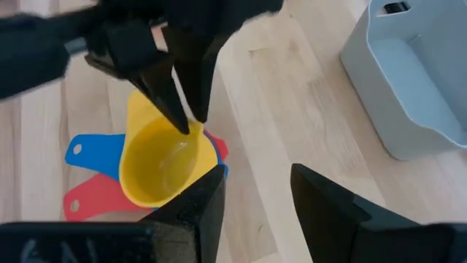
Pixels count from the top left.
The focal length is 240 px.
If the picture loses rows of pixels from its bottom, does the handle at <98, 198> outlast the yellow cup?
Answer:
No
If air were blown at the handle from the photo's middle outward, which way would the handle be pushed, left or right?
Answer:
Left
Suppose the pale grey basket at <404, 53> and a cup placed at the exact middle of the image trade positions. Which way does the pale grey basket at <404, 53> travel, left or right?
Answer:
Left
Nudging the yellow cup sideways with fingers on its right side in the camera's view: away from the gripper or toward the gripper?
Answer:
Away from the gripper
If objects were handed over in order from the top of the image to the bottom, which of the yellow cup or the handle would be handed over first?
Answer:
The yellow cup
